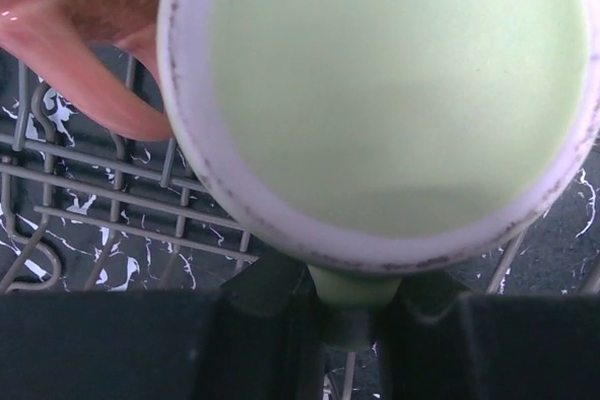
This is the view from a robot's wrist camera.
Operator: To be centred horizontally in the shot, must the dish rack at (8, 160) move to the right or to the left?
[A] left [B] right
Robot: [B]
Operator: would the gripper's fingertips end up beyond the dish rack at (8, 160) after going 0.08m forward?
[A] No [B] Yes
Robot: [B]
